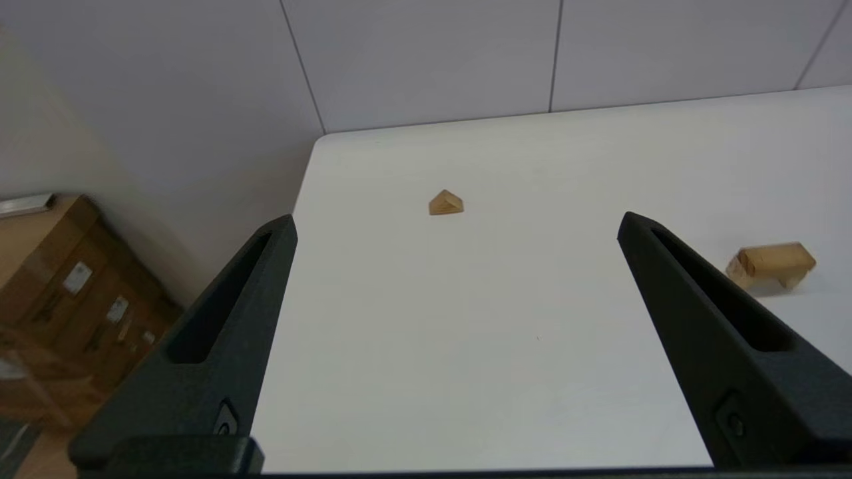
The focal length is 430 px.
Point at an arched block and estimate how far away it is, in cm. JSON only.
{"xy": [792, 280], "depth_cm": 44.9}
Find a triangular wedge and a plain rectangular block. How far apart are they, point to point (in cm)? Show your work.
Triangular wedge: pixel (446, 201), depth: about 59.1 cm
Plain rectangular block: pixel (779, 255), depth: about 43.8 cm
Gap in the image plane: about 34.4 cm
Depth gap = 59.1 - 43.8 = 15.3 cm
Distance = sqrt(gap in the image plane^2 + depth gap^2) = sqrt(34.4^2 + 15.3^2) = 37.6 cm
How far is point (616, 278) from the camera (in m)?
0.497
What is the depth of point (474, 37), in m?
0.646
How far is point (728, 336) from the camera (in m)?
0.078
